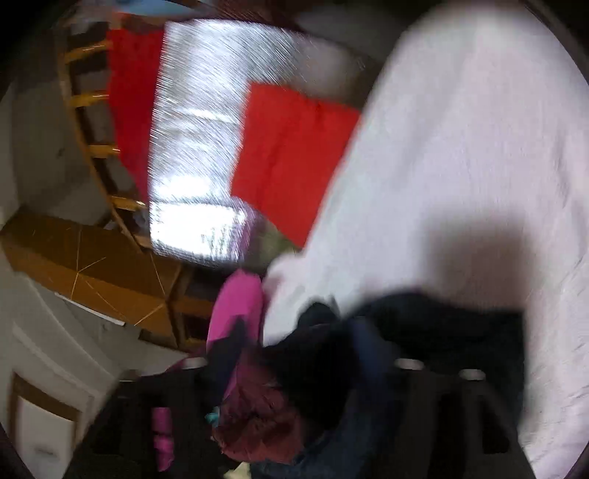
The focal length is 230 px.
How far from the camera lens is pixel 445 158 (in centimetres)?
14.7

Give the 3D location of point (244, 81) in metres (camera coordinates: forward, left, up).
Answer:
(0.500, 0.159, 0.520)

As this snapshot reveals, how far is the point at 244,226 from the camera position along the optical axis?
0.873m

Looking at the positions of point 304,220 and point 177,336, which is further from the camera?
point 177,336

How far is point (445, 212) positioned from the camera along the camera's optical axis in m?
0.145

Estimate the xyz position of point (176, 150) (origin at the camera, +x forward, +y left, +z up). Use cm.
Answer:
(63.3, 42.0, 36.9)

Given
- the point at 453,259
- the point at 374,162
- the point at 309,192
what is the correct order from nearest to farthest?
the point at 453,259, the point at 374,162, the point at 309,192

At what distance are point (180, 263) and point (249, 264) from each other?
366 millimetres

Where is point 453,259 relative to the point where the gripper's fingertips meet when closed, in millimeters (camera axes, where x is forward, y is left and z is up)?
(2, -107, 35)

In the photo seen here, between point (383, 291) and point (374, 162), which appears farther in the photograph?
point (374, 162)

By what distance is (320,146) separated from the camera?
45.1cm

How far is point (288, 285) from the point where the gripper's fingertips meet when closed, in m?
0.398

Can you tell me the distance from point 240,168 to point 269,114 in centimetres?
20.5

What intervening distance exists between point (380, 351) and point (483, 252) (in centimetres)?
9.5

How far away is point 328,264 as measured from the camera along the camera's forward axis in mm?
363

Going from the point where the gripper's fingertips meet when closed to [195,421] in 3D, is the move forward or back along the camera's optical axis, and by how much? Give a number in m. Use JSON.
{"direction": "back", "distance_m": 0.083}

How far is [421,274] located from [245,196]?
619mm

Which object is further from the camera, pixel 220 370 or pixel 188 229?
pixel 188 229

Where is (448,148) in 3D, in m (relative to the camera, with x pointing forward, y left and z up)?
(0.142, -0.126, 0.092)

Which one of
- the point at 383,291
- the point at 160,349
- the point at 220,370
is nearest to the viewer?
the point at 220,370

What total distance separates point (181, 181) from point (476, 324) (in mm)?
879

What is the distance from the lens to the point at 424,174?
0.569ft

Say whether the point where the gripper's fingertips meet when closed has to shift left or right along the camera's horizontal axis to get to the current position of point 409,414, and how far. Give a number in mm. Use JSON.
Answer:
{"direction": "right", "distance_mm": 31}

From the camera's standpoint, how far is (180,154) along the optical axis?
0.645 meters

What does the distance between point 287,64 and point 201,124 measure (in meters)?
0.328

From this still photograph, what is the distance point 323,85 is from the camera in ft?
1.698

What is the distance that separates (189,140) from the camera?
61.8 centimetres
